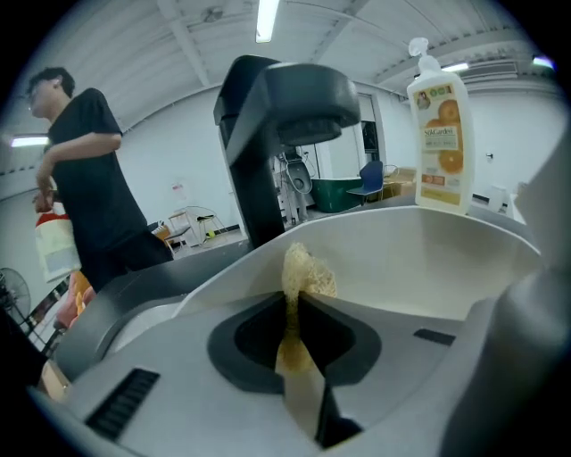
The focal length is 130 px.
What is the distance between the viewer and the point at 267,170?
132 millimetres

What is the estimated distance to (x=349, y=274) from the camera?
0.14 m

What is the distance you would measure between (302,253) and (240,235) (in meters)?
2.37

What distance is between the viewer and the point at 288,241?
129 millimetres

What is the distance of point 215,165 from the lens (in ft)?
7.58

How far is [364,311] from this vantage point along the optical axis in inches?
2.37

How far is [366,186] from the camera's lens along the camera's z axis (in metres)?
1.95

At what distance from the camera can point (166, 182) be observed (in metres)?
2.08

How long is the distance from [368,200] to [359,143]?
1596mm

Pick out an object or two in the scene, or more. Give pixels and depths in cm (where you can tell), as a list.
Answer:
- handle (281, 115)
- yellow loofah scrubber (303, 272): 11.1 cm

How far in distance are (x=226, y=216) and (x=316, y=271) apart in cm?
279.7

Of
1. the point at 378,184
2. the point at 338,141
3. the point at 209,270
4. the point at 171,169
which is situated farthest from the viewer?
the point at 338,141

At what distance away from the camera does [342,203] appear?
2.24 m

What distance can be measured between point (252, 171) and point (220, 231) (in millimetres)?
2817

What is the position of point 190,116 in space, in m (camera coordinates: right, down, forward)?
(-1.957, -2.222, 1.881)

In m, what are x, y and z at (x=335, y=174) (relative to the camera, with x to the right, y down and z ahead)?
(1.087, -1.203, 2.863)

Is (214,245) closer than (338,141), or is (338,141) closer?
(214,245)

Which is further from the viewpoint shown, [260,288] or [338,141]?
[338,141]
